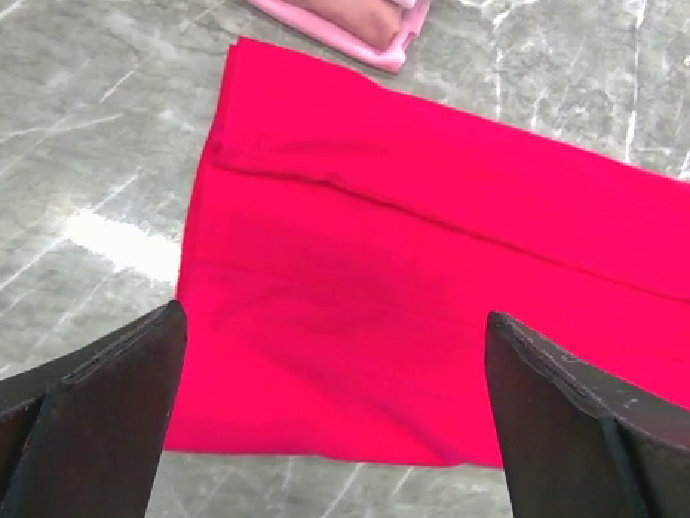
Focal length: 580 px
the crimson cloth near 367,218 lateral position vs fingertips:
10 millimeters to the right
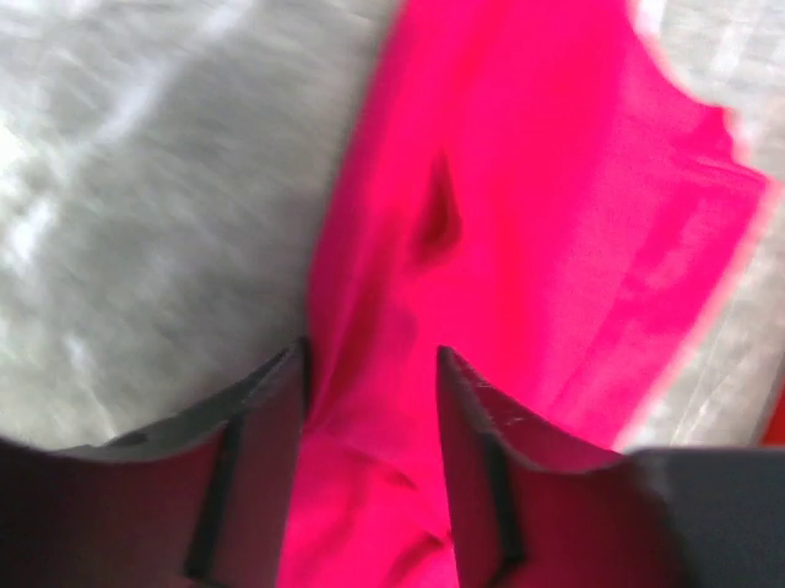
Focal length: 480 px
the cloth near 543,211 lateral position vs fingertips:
65 millimeters to the right
